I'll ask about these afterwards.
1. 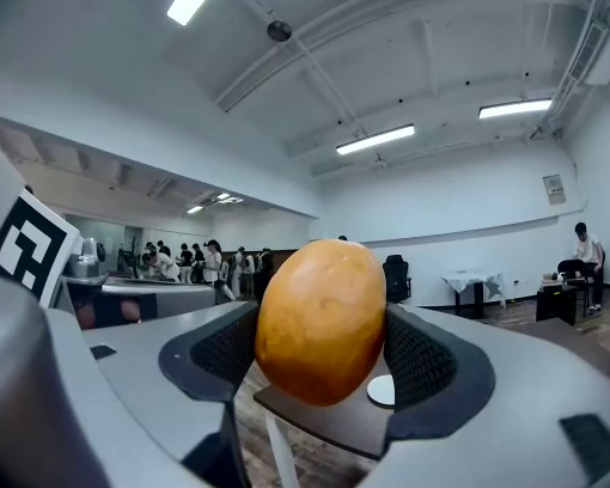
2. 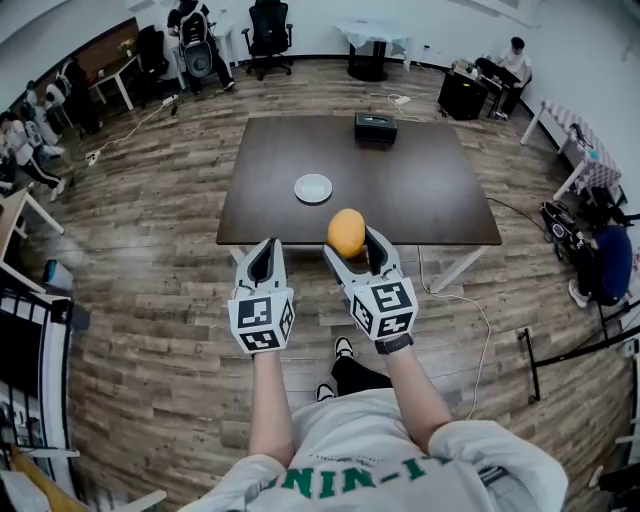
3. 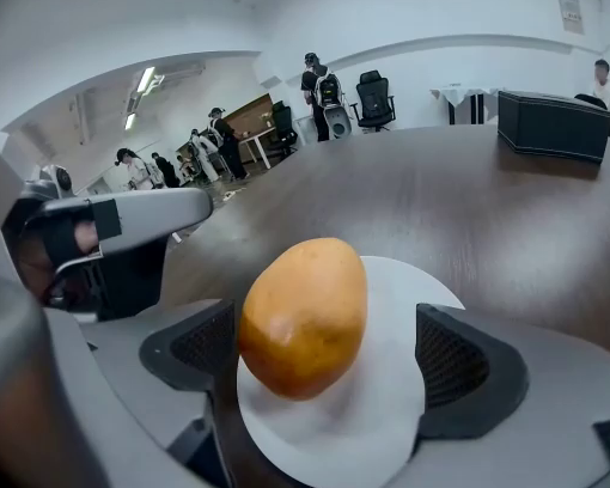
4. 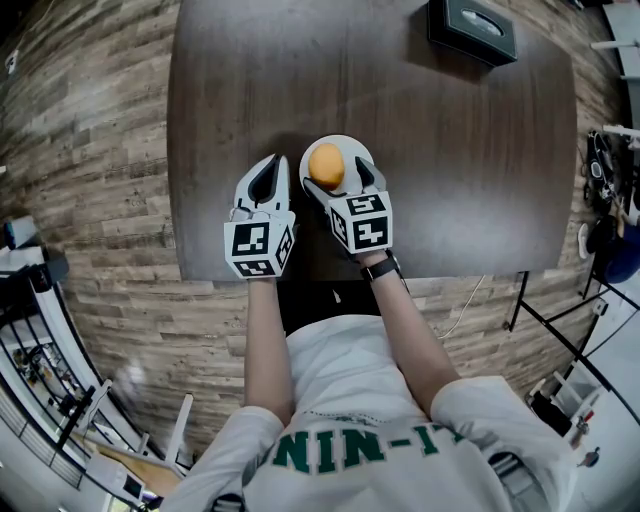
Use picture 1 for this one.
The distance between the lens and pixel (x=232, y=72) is 1.8 meters.
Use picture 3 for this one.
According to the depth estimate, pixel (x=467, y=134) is 0.3 meters from the camera.
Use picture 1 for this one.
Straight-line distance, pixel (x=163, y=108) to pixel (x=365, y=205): 4.1 meters.
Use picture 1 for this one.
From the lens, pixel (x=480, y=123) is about 2.0 meters away.
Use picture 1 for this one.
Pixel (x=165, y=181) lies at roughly 4.9 meters from the camera.
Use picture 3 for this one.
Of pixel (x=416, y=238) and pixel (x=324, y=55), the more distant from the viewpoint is pixel (x=324, y=55).
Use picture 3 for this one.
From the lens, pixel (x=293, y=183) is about 0.4 meters away.
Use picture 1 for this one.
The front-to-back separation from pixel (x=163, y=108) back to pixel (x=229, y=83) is 0.4 meters.
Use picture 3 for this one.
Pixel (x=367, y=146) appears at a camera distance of 0.4 meters.
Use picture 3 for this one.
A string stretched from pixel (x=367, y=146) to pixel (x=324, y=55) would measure 3.3 meters.
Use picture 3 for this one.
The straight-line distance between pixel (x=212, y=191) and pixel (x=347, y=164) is 4.4 meters.
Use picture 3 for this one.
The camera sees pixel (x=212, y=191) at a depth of 4.0 meters.
